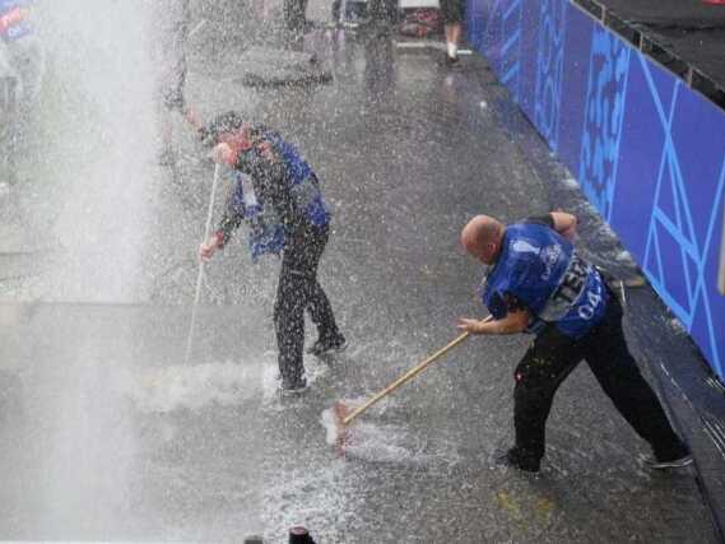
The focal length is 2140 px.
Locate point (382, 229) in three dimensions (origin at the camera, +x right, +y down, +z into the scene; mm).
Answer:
(157, -325, 16537)

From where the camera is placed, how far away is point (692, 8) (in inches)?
680

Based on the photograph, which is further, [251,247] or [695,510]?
[251,247]

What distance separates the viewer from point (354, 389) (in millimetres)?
11755

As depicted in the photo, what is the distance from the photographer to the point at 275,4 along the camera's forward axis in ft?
108

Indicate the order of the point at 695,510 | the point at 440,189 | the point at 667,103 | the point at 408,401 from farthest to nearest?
the point at 440,189 → the point at 667,103 → the point at 408,401 → the point at 695,510

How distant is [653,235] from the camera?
14240 millimetres

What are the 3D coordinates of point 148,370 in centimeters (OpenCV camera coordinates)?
(-121, 55, 1210)

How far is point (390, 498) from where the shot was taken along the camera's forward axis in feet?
32.1

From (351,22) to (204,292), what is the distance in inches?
734

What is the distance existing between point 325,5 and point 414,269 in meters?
20.9

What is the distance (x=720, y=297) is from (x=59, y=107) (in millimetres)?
9429

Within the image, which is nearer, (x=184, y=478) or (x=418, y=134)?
(x=184, y=478)

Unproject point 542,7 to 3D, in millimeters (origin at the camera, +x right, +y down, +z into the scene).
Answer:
(1819, -2684, 21712)

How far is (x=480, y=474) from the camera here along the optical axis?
10.2 metres

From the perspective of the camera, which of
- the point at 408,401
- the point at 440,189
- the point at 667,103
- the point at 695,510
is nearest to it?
the point at 695,510

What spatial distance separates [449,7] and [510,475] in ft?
59.2

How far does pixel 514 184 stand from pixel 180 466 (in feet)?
29.2

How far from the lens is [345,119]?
2255cm

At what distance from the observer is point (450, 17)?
27.8 m

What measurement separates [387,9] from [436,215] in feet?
52.2

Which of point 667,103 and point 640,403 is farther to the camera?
point 667,103

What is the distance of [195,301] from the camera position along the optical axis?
45.3ft
